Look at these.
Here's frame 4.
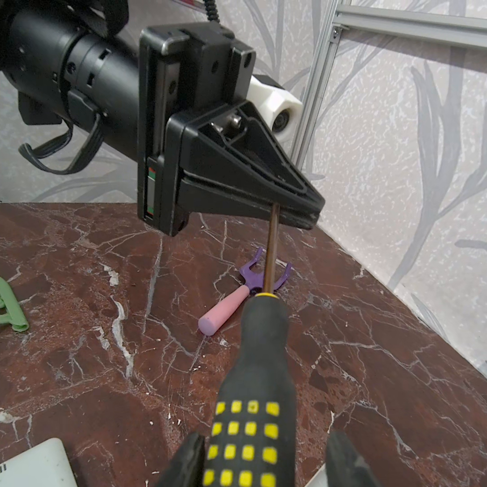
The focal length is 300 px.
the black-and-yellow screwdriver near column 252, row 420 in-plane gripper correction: Left by 0 cm and up by 2 cm
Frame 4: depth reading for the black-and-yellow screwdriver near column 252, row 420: 8 cm
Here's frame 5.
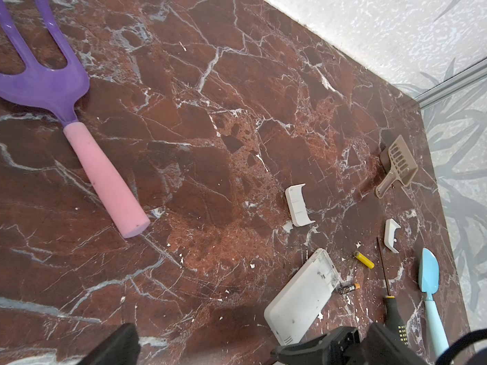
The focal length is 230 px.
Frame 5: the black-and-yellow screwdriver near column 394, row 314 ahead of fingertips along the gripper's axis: 21 cm
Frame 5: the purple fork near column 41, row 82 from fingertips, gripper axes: Left by 18 cm, up by 9 cm and forward by 16 cm
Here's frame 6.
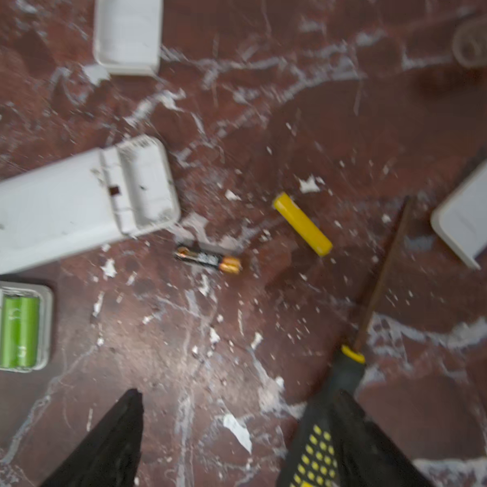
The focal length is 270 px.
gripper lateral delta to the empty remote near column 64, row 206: Left by 10 cm
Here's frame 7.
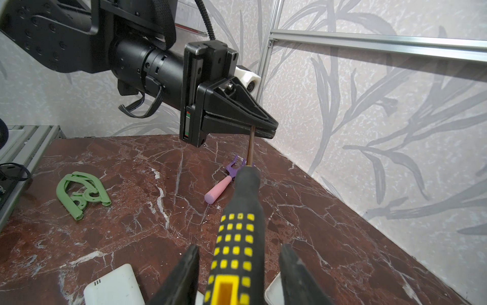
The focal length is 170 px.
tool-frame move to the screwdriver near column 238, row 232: Right by 0 cm, up by 2 cm and back by 0 cm
